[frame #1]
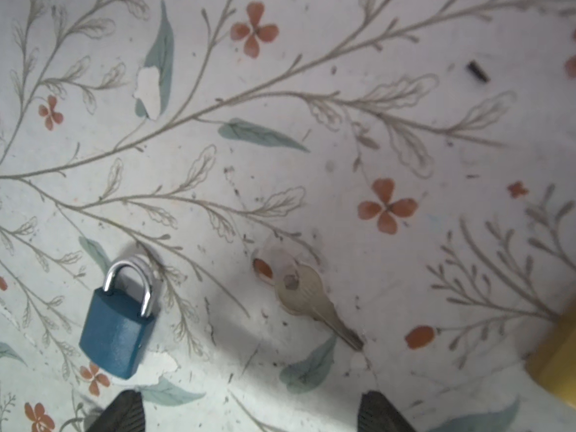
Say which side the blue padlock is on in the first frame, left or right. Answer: left
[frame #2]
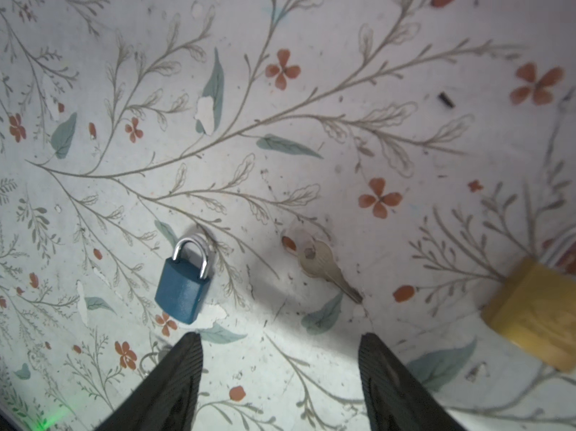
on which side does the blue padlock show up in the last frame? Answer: left
